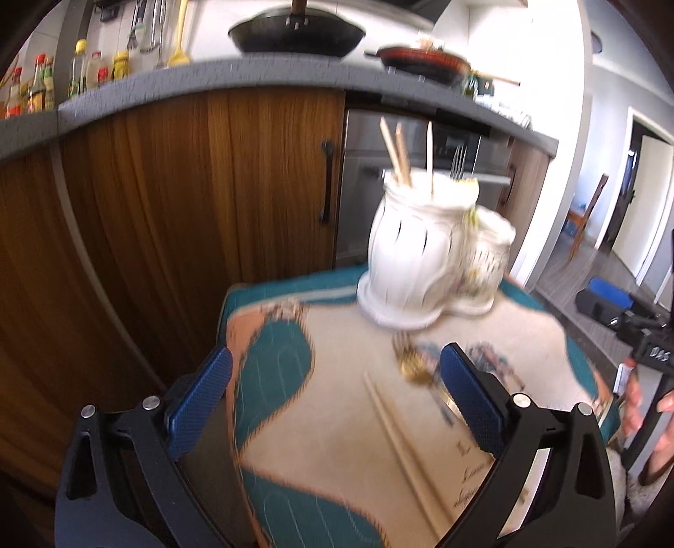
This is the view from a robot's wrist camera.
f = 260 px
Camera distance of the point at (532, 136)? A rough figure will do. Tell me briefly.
It's roughly 572 mm from the lens.
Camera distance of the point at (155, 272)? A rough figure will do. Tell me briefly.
I'd estimate 369 mm.
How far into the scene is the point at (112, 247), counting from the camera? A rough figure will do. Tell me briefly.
Maybe 304 mm.
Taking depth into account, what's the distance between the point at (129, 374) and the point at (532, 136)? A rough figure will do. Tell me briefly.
My estimate is 1258 mm.
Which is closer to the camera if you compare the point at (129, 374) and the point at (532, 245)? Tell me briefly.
Looks like the point at (129, 374).
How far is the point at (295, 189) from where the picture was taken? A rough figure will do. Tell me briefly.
Depth: 410 mm.
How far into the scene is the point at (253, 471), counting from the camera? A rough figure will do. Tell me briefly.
The depth is 147 mm.
